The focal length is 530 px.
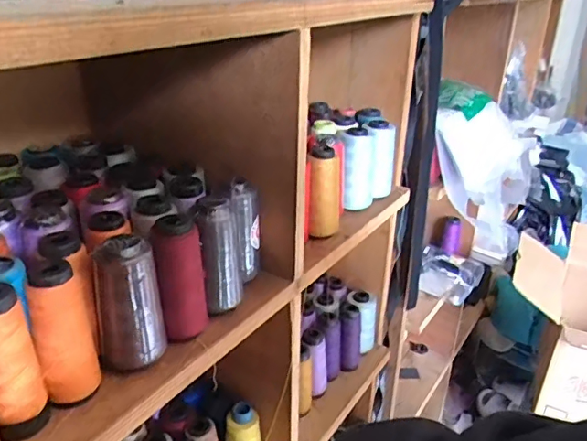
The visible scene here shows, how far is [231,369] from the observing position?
2.271 ft

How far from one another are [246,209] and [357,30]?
33.8 centimetres

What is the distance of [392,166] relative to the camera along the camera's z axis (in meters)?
0.790

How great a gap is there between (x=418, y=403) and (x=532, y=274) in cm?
45.3

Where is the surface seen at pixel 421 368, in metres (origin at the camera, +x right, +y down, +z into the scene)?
(0.352, 0.405, 1.441)

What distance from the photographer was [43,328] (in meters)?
0.375

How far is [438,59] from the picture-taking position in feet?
2.536

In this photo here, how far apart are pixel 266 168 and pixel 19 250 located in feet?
0.773

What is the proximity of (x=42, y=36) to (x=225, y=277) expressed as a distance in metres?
0.285

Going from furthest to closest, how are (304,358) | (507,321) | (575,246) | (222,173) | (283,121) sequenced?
1. (507,321)
2. (575,246)
3. (304,358)
4. (222,173)
5. (283,121)

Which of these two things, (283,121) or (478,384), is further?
(478,384)

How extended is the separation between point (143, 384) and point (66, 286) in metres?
0.109

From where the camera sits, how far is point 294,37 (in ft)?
1.482

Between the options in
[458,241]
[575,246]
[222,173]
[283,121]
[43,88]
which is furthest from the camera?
[458,241]

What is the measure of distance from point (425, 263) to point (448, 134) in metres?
0.390

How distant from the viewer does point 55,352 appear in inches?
15.15

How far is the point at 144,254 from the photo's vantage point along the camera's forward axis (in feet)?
1.359

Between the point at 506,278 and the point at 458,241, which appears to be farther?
the point at 506,278

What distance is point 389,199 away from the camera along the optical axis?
794mm

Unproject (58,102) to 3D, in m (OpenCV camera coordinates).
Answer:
(-0.297, -0.149, 0.662)

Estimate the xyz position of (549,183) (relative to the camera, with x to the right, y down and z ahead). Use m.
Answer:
(0.881, -0.127, 1.804)

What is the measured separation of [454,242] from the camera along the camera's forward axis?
1.342 meters

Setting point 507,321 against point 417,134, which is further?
point 507,321
